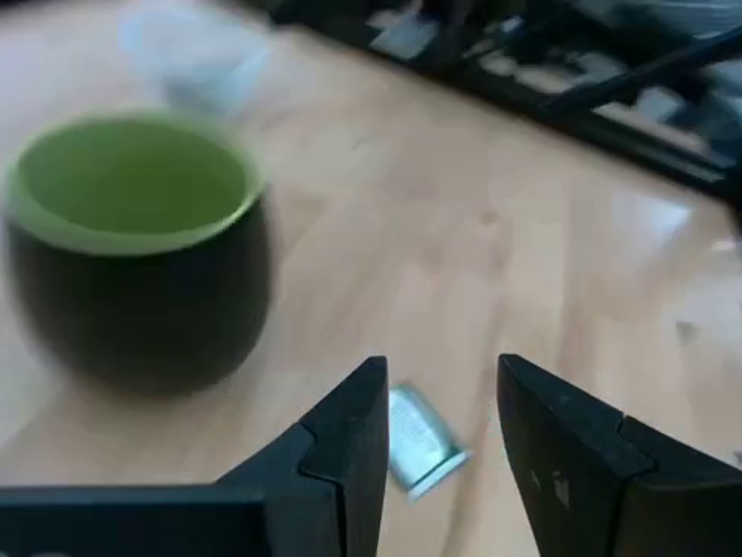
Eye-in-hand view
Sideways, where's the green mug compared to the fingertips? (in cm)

Left 9.4 centimeters.

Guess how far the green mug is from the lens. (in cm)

16.8 centimeters.

